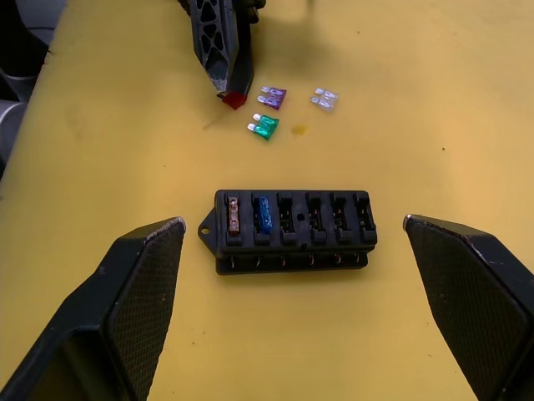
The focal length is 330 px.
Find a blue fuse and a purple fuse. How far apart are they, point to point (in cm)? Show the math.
Blue fuse: at (265, 221), depth ≈ 16.9 cm
Purple fuse: at (275, 95), depth ≈ 24.9 cm
Gap in the image plane ≈ 9.1 cm
Depth gap = 24.9 - 16.9 = 8.0 cm
Distance = sqrt(gap in the image plane^2 + depth gap^2) = sqrt(9.1^2 + 8.0^2) = 12.1 cm
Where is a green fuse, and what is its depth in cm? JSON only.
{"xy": [265, 125], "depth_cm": 23.2}
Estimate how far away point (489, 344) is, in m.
0.067
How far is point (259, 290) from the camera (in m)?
0.189
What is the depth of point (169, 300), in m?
0.090
